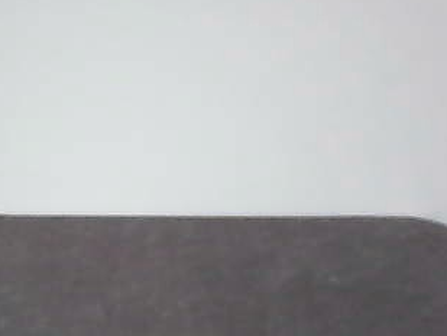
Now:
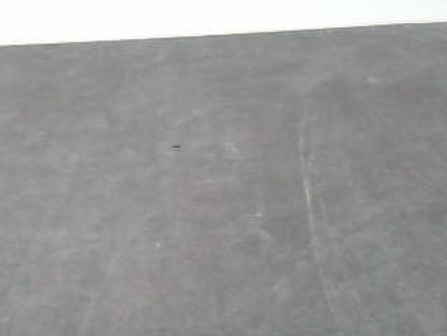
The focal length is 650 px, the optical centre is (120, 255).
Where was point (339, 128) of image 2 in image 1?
[302, 331]
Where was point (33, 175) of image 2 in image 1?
out of view
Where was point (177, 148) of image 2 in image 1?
out of view
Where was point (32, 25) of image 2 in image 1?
[41, 199]
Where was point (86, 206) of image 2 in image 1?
out of view
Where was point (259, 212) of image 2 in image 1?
out of view
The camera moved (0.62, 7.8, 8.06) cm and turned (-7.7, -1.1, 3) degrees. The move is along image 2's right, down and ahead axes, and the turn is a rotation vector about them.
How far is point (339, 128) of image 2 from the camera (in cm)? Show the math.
Match in image 1: (302, 331)
Lens distortion: small
Without the rotation = (302, 331) rotated by (7.7, 1.1, -3) degrees = (316, 234)
Parallax in y = 234 - 128 = 106 px
Pixels from centre = 234 - 255 = -21 px
Depth = (focal length × move down - pixels from centre × move ahead) / parallax = (650 × 7.8 - (-21) × 8.06) / 106 = (5070 - (-169.26)) / 106 = 5239.26 / 106 = 49.4 cm
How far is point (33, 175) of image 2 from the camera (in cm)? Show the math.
Match in image 1: out of view, so can't triangulate
Depth ≈ 45.5 cm
